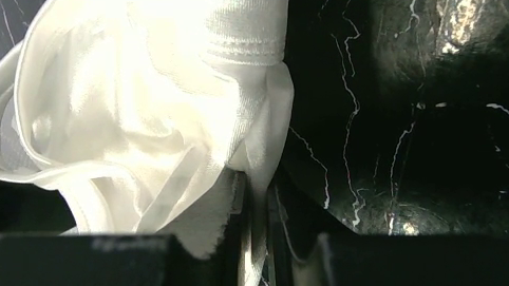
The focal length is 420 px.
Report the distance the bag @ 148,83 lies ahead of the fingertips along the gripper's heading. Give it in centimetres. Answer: 2.4
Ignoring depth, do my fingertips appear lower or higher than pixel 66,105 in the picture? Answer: lower
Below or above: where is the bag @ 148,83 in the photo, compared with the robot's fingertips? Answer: above
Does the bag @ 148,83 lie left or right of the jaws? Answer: left
